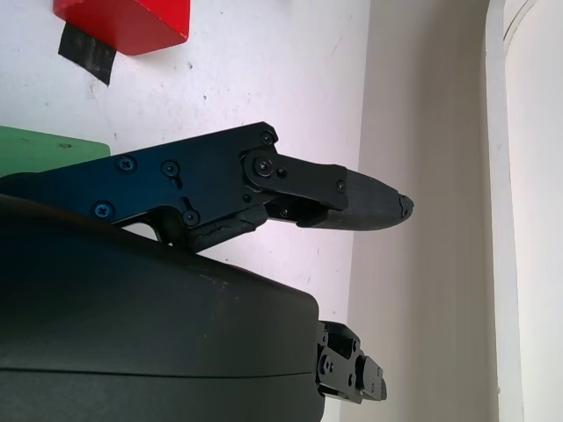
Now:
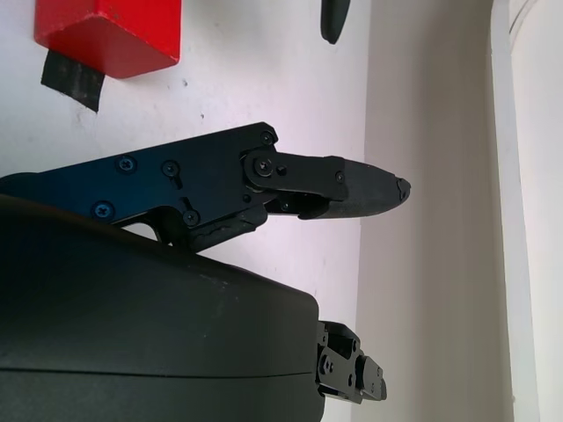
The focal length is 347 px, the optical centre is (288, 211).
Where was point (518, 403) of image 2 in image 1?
[503, 395]
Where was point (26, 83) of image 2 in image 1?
[44, 53]
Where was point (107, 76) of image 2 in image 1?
[118, 52]
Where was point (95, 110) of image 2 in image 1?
[106, 83]
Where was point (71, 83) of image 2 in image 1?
[86, 56]
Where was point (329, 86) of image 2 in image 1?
[327, 81]
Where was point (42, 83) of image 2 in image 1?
[59, 53]
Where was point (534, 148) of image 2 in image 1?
[525, 149]
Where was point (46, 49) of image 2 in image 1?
[63, 22]
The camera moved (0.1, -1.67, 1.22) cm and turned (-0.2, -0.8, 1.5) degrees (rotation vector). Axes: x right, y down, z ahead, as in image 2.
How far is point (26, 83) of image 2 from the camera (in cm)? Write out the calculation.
Match in image 1: (44, 53)
Lens distortion: small
Without the rotation = (44, 53) rotated by (0.2, 0.8, -1.5) degrees = (47, 59)
Disparity in y = 59 - 83 = -24 px
Pixels from centre = 59 - 211 = -152 px
Depth = (focal length * move down - pixels from centre * move ahead) / disparity = (347 * (-1.67) - (-152) * 1.22) / (-24) = (-579.49 - (-185.44)) / (-24) = -394.05 / (-24) = 16.4 cm
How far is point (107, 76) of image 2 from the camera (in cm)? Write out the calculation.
Match in image 1: (118, 52)
Lens distortion: small
Without the rotation = (118, 52) rotated by (0.2, 0.8, -1.5) degrees = (120, 56)
Disparity in y = 56 - 76 = -20 px
Pixels from centre = 56 - 211 = -155 px
Depth = (focal length * move down - pixels from centre * move ahead) / disparity = (347 * (-1.67) - (-155) * 1.22) / (-20) = (-579.49 - (-189.1)) / (-20) = -390.39 / (-20) = 19.5 cm
